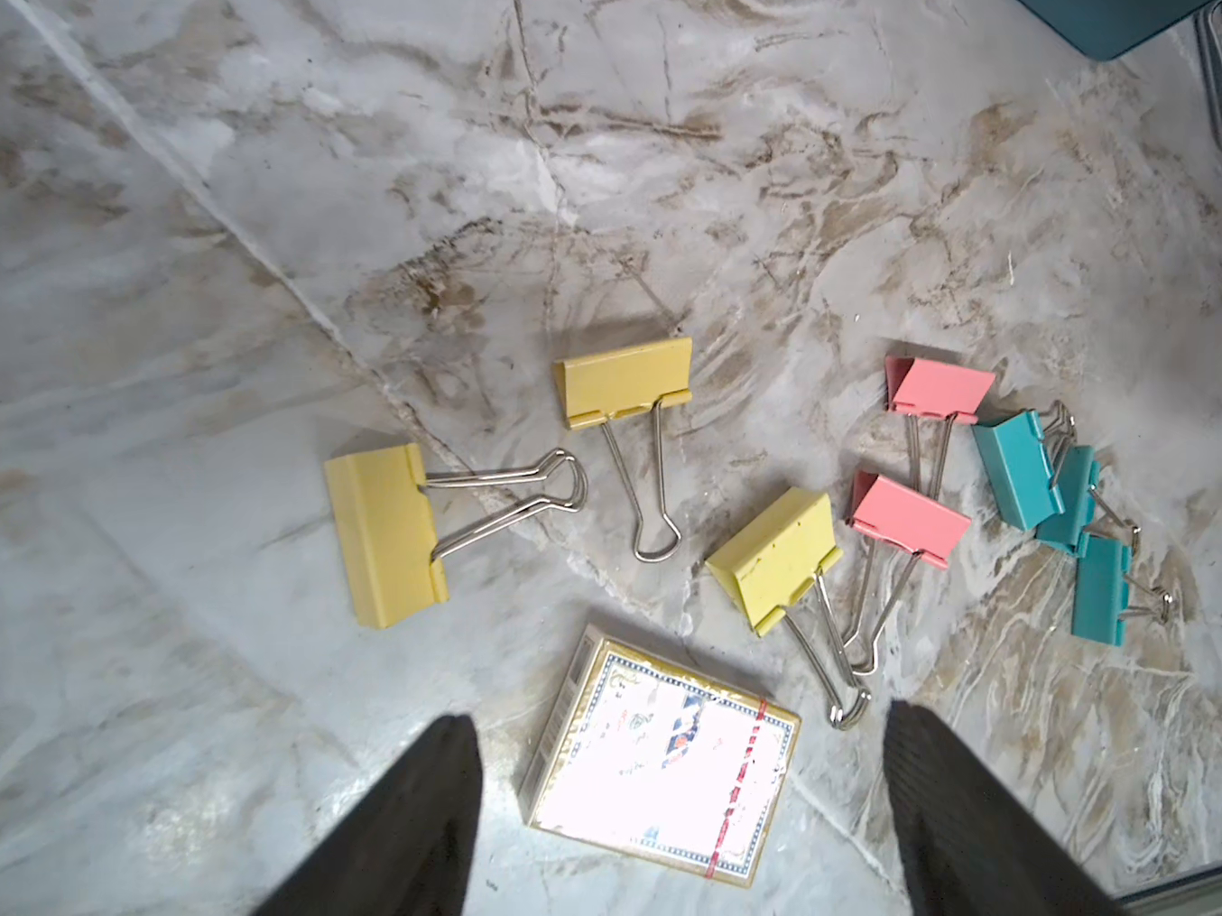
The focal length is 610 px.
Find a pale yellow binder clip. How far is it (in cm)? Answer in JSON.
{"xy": [619, 383], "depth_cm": 22.7}
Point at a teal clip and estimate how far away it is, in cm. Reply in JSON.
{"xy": [1011, 444], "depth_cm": 29.4}
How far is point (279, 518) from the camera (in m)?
0.190
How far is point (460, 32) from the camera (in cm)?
22.6
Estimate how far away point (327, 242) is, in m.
0.202
